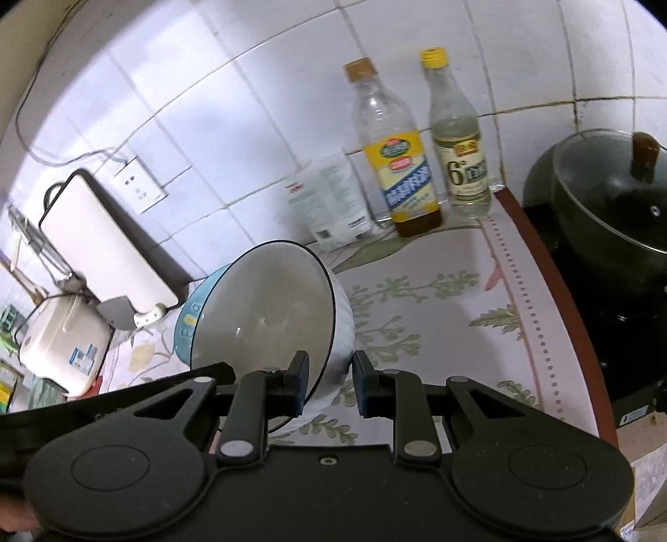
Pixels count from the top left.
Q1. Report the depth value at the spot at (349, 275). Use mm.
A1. About 457 millimeters.

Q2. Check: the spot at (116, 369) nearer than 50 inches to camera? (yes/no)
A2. yes

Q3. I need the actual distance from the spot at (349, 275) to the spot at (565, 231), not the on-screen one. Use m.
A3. Straight line: 0.310 meters.

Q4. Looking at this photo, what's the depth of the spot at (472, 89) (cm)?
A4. Close to 32.7 centimeters.

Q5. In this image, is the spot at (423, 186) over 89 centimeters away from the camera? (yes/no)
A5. no

